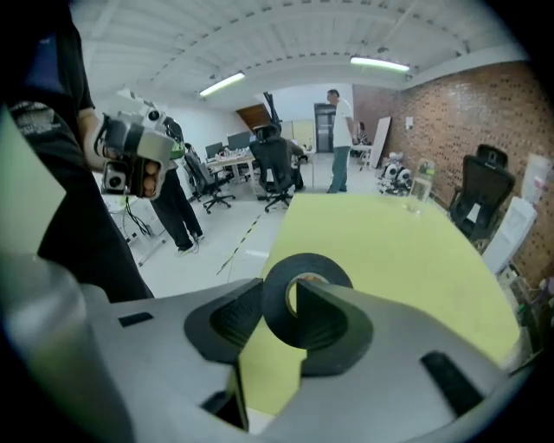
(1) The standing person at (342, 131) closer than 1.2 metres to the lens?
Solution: Nope.
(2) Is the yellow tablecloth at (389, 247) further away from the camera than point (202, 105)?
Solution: Nope.
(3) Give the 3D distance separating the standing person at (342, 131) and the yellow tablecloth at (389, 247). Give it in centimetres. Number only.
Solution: 208.1
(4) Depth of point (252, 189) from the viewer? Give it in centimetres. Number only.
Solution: 307.6
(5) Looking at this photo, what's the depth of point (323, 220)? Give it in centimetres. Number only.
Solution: 38.7
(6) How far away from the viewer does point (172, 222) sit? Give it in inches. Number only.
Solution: 51.6
